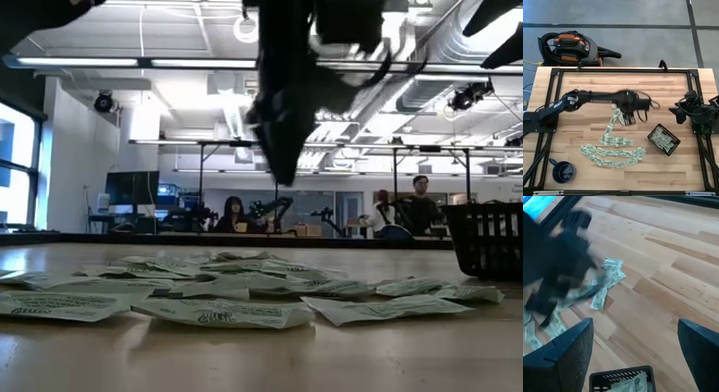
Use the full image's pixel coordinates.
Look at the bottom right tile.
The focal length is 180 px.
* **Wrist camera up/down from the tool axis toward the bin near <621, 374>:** down
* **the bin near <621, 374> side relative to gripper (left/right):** left
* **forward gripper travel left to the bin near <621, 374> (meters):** 0.14
